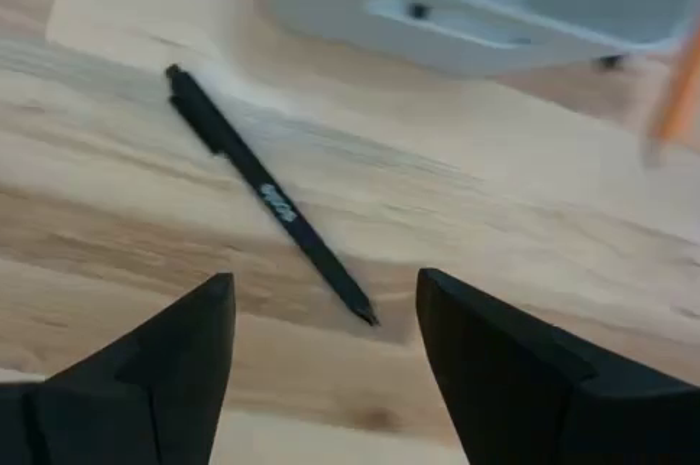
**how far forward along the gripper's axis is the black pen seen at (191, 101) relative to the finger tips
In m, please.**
The approach-axis offset between the TCP and the black pen seen at (191, 101) is 0.096 meters.

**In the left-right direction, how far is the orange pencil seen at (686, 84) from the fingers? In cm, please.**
Measured left/right from the fingertips, the orange pencil seen at (686, 84) sits 20.0 centimeters to the right.

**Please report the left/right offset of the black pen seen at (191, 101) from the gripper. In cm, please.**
To be in line with the black pen seen at (191, 101), the fingertips should slide 4.7 centimeters to the left.

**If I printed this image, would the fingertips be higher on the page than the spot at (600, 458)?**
Yes.

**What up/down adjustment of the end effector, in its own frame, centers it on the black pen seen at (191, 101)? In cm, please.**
The up/down move of the end effector in its own frame that lines it up with the black pen seen at (191, 101) is 3.2 centimeters up.

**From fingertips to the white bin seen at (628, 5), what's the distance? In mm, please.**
The distance separating the white bin seen at (628, 5) from the fingertips is 154 millimeters.

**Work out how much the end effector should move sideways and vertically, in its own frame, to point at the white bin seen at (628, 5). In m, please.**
Aligning the claw with the white bin seen at (628, 5) in the tool frame takes 0.112 meters to the right and 0.068 meters up.

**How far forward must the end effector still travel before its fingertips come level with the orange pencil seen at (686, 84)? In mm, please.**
The gripper's remaining advance to be level with the orange pencil seen at (686, 84) is 154 millimeters.

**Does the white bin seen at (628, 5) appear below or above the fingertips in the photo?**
The white bin seen at (628, 5) appears above the fingertips in the photo.

